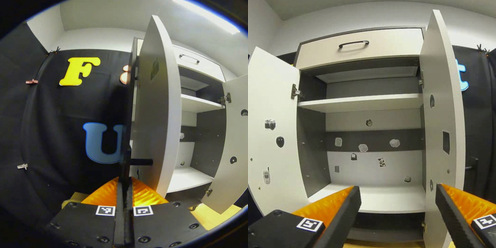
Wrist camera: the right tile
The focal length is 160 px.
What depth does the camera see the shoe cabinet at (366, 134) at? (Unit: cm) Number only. 74.0
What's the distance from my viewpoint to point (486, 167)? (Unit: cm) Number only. 76.3
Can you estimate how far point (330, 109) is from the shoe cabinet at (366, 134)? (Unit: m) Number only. 0.228
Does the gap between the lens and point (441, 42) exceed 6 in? Yes
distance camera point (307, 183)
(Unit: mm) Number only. 546
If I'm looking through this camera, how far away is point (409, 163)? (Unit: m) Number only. 0.714
